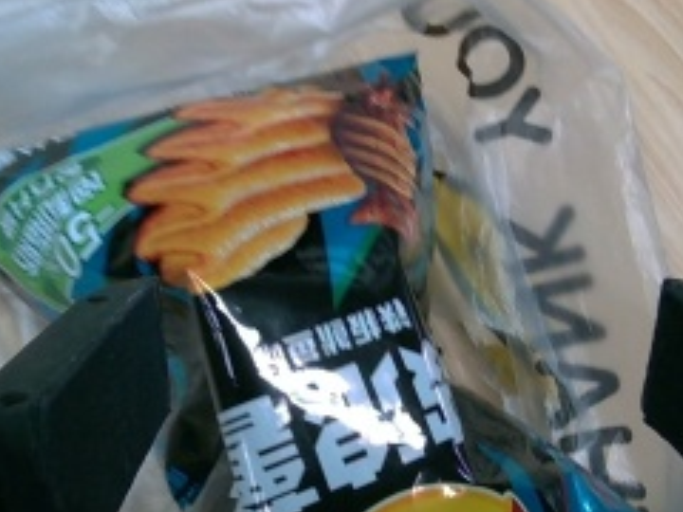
What's nearer the camera in this picture, the point at (112, 123) or the point at (260, 484)? Answer in JSON. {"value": "point at (260, 484)"}
What depth does the camera see the point at (610, 64) at? Report lengths in inches. A rough figure will do. Answer in JSON. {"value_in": 8}
What is the depth separation between the point at (27, 459) and the point at (544, 467), the farther of the two? Report lengths in inches. A rough figure will do. Answer in JSON. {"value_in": 3}
Do you think the point at (109, 337) or the point at (365, 223) is closer to the camera? Answer in JSON. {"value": "point at (109, 337)"}
Estimate, in the real 3D scene, the distance from the point at (544, 467) to the point at (112, 123). Report lengths in inches. A rough figure will do. Answer in JSON. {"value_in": 6}
Measure how far the point at (610, 64) and the point at (109, 337) are from each other. Report lengths in inches. A rough figure will do. Answer in JSON. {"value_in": 7}
I want to know how far the point at (27, 459) is from the point at (365, 223). Report lengths in inches. A rough figure will do. Answer in JSON. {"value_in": 4}
